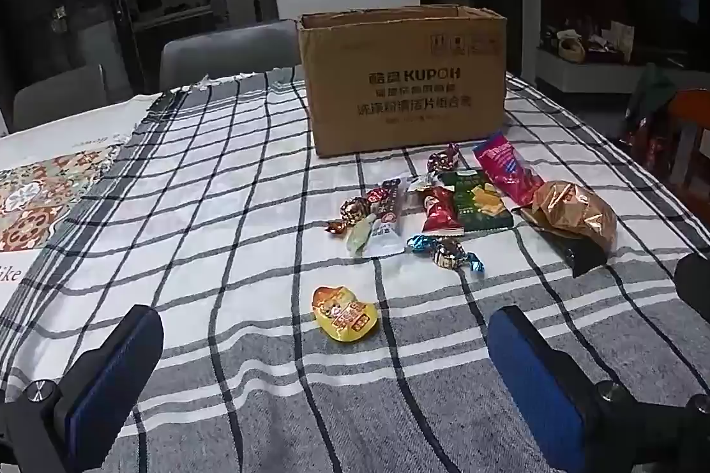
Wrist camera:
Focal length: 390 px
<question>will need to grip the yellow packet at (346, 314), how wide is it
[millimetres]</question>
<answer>~33 millimetres.</answer>
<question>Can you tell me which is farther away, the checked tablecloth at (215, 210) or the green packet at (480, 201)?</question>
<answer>The checked tablecloth.</answer>
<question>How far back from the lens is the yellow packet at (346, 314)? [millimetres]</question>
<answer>~244 millimetres.</answer>
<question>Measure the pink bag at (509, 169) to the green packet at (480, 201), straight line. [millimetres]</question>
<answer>~49 millimetres.</answer>
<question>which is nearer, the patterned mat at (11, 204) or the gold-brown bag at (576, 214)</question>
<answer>The gold-brown bag.</answer>
